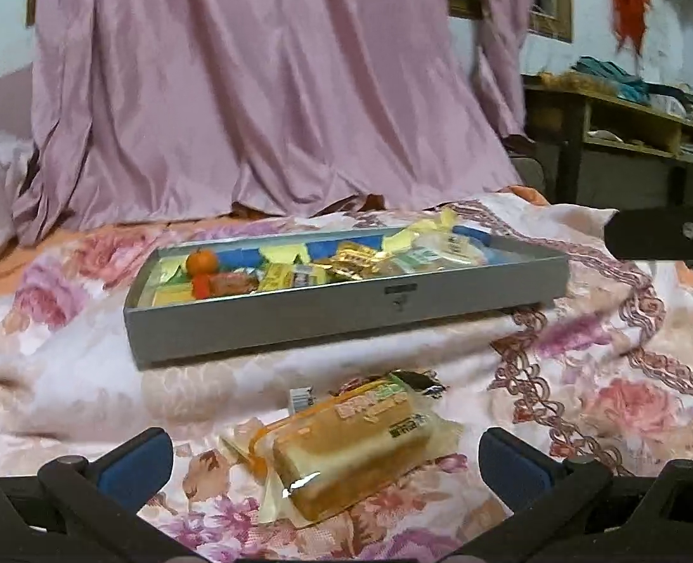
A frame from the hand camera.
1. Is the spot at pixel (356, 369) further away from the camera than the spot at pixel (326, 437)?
yes
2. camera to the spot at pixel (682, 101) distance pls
approx. 145.6 centimeters
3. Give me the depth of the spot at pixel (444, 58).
approx. 116.7 centimeters
